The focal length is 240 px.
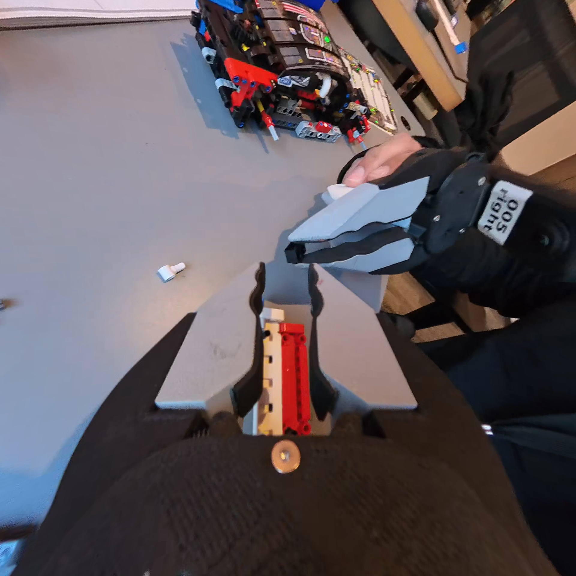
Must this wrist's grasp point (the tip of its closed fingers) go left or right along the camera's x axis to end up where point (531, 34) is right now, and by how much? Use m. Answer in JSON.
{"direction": "right", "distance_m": 0.927}

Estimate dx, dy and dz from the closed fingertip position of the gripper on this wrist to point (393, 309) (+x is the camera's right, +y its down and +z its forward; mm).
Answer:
(637, 147, 1311)

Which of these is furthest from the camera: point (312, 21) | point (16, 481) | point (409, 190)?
point (312, 21)

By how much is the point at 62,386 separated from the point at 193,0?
0.372 m

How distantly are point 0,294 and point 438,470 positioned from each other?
18.6cm

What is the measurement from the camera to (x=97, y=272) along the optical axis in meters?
0.141

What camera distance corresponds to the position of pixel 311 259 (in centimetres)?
16.7

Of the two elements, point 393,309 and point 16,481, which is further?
point 393,309

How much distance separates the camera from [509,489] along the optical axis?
0.161ft

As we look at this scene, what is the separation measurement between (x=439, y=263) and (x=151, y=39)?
39.1 centimetres

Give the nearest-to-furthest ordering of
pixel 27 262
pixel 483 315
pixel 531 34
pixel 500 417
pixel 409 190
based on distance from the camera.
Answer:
1. pixel 27 262
2. pixel 409 190
3. pixel 500 417
4. pixel 483 315
5. pixel 531 34

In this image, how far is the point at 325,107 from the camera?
312 millimetres

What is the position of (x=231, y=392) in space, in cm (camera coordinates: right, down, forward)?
(-1.6, 2.9, 6.7)

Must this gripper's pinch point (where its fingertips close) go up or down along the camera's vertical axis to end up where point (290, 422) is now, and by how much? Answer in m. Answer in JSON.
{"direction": "down", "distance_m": 0.110}

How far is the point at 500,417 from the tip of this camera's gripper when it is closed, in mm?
224

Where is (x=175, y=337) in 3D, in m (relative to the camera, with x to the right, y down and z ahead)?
(-0.039, 0.017, 0.084)

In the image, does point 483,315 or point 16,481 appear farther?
point 483,315

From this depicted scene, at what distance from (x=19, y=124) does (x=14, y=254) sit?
0.270 ft

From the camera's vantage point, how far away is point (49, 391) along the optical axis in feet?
0.382

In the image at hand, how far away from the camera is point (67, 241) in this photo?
13.8 centimetres

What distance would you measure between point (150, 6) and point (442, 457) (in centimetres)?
36.9

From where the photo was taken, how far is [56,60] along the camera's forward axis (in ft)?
0.533

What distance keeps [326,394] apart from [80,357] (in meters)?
0.132

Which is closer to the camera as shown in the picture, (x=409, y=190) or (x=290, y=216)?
(x=409, y=190)

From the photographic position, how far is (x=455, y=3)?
801 millimetres

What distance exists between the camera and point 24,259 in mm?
125

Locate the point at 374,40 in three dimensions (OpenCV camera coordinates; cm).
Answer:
(18.5, -53.0, 51.7)
